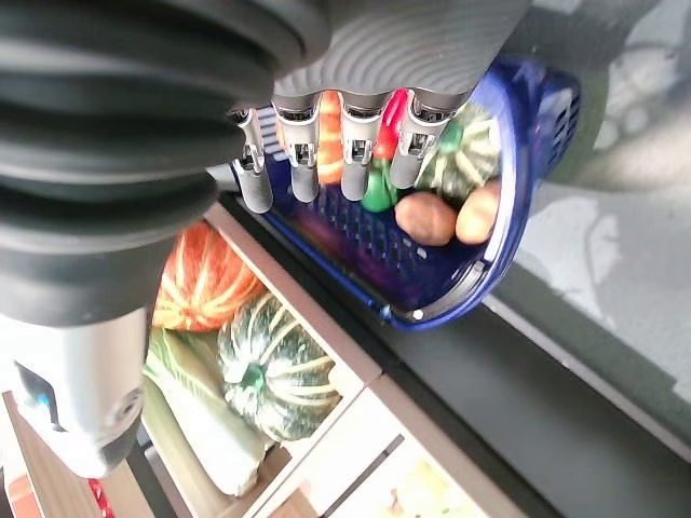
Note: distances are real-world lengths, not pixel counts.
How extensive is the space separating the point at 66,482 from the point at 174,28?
73.8 cm

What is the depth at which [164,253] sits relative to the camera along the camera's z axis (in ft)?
0.21

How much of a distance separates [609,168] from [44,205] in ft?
2.29

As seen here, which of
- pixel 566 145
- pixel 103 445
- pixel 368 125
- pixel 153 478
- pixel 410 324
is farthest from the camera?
pixel 153 478

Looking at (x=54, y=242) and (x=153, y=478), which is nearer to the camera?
(x=54, y=242)

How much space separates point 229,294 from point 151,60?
52.8 centimetres

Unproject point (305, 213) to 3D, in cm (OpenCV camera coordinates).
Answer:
(-4.4, -10.6, 59.8)

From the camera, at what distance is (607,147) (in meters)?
0.53

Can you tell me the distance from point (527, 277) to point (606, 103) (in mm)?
321

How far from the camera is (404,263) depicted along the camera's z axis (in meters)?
0.51

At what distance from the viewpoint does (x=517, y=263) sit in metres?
0.70

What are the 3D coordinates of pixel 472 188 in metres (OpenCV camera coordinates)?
(0.201, -0.120, 0.486)

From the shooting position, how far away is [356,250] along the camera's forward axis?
0.53m

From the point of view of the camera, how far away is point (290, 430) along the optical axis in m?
0.48

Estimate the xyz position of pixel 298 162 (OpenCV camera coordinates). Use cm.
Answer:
(-1.5, -5.2, 16.2)

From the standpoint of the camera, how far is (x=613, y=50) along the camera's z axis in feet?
1.54

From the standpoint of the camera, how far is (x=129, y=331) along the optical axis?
0.06m

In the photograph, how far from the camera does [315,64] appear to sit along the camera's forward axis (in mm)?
81

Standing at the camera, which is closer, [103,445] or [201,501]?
[103,445]

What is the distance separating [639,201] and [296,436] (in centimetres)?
62.2

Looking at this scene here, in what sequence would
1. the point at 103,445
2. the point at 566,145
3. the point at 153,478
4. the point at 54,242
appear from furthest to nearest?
the point at 153,478, the point at 566,145, the point at 103,445, the point at 54,242

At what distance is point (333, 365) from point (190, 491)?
1.099ft
